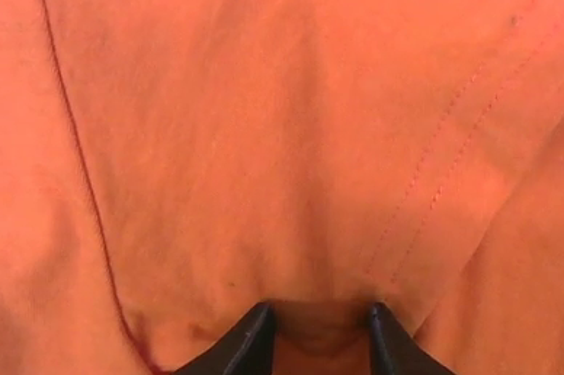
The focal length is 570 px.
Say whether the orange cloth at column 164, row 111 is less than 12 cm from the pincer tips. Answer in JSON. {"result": true}
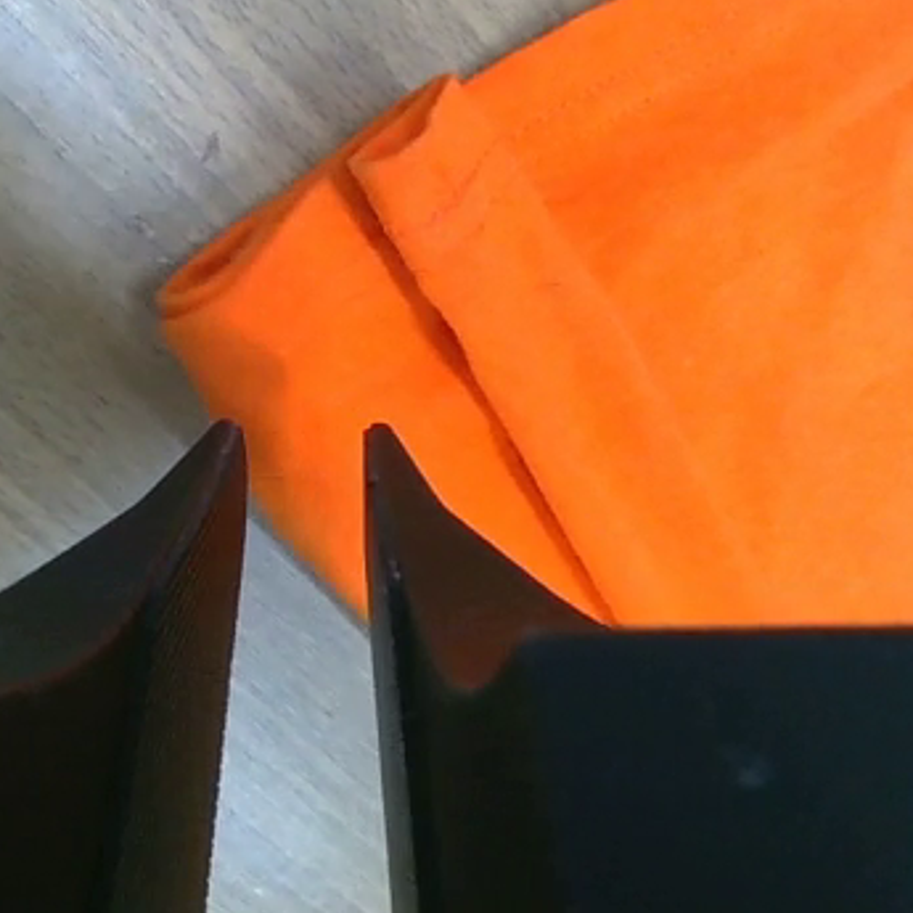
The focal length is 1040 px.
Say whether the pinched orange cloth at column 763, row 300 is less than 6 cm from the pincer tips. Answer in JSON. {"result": false}
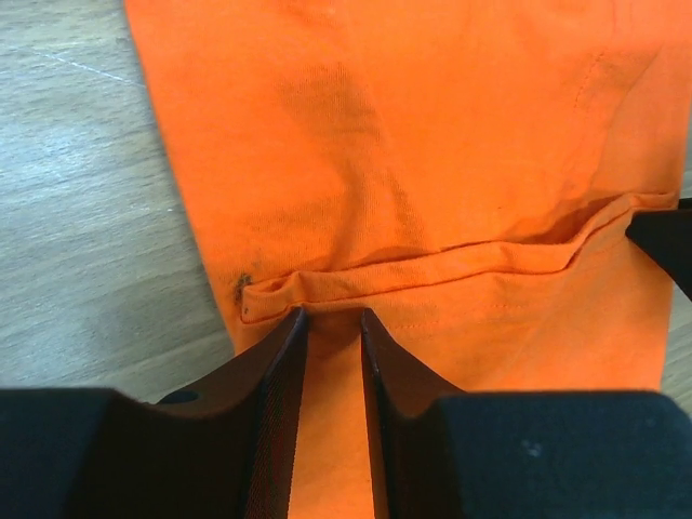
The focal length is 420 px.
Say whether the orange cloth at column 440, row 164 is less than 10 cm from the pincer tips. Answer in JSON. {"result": true}
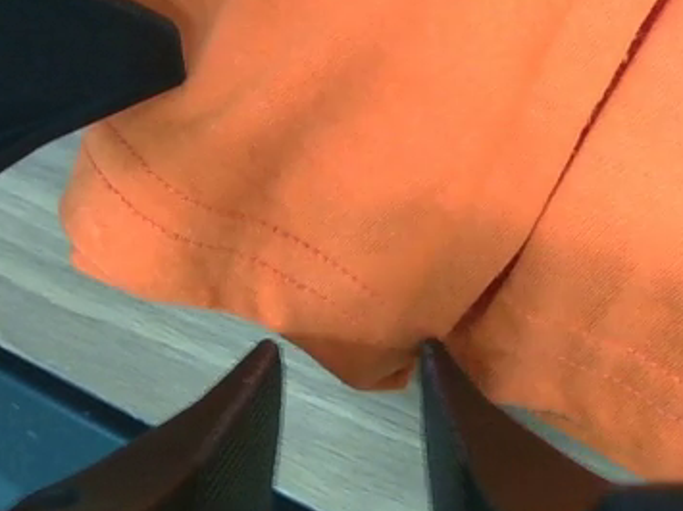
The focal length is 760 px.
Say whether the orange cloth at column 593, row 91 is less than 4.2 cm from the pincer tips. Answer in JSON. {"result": false}
